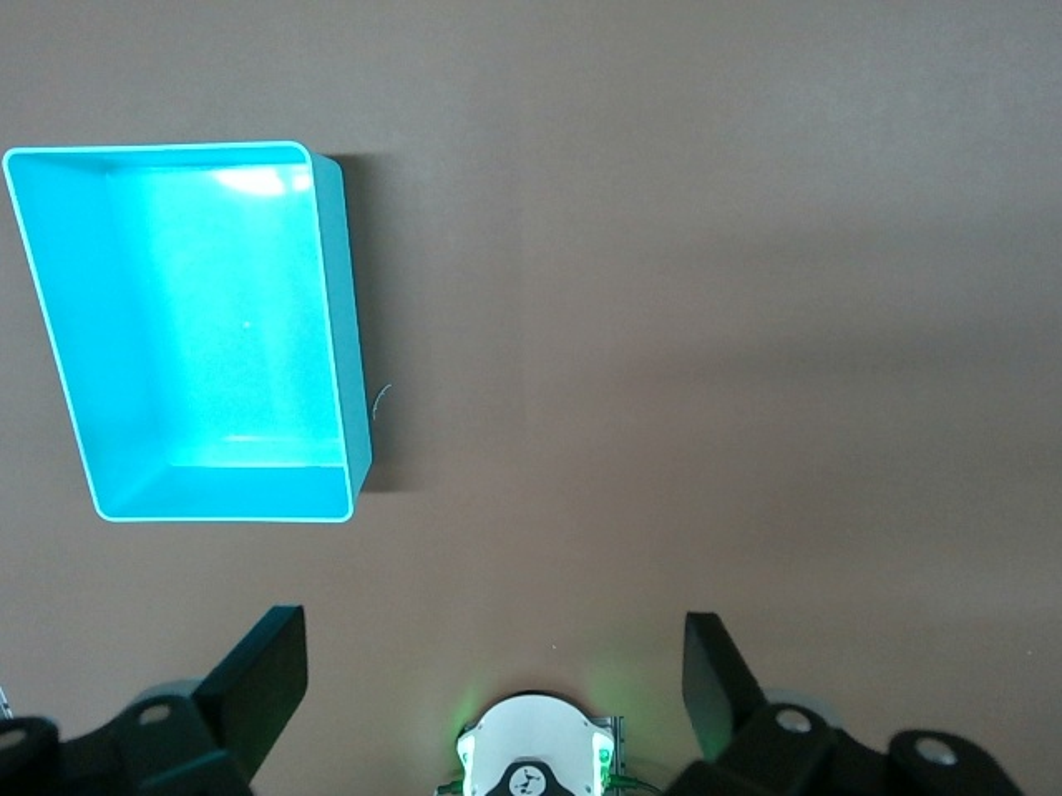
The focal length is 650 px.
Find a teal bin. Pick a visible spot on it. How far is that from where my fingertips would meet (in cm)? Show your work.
Where the fingertips would meet: pixel (495, 648), depth ≈ 16.4 cm
Teal bin: pixel (189, 264), depth ≈ 61.3 cm
Ahead = object depth - fingertip depth = 61.3 - 16.4 = 44.9 cm
Right of the fingertips ≈ -32.2 cm
Down from the fingertips ≈ -19.7 cm
Distance = √(ahead² + right² + down²) = √(44.9² + (-32.2)² + (-19.7)²) = 58.7 cm
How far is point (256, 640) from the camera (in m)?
0.130
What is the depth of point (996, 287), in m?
0.599
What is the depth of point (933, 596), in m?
0.710
